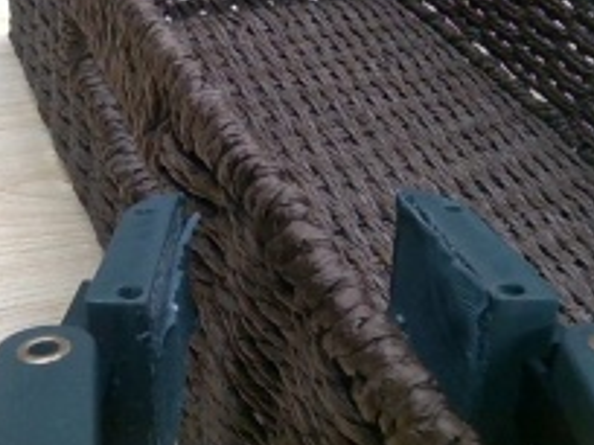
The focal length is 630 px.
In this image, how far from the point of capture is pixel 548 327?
78mm

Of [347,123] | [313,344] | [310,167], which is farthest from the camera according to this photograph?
[347,123]

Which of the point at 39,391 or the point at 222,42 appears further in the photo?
the point at 222,42

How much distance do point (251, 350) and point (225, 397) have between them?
0.031 m

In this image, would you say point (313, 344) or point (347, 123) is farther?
point (347, 123)

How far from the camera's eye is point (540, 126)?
334mm

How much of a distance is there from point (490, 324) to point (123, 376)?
0.044 metres

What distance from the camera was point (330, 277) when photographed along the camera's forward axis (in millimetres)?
84

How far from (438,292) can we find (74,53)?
0.540 ft

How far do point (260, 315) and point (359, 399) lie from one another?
1.07 inches

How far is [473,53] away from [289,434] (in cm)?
31.0

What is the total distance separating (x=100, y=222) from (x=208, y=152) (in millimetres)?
128

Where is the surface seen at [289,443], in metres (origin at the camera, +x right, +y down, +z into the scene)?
(-0.001, 0.036, 0.103)

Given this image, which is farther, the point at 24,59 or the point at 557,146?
the point at 557,146

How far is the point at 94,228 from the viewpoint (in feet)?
0.778

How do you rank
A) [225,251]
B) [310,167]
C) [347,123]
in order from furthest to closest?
[347,123] > [310,167] > [225,251]

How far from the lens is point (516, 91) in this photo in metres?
0.347

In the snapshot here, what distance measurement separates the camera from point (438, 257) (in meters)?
0.090

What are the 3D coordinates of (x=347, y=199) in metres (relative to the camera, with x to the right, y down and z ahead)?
(0.020, -0.010, 0.267)

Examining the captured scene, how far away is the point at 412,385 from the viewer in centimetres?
7.5

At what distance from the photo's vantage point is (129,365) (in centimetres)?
7.4

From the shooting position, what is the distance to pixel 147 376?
0.074 meters

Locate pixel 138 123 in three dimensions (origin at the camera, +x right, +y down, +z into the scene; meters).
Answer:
(-0.041, -0.026, 0.160)
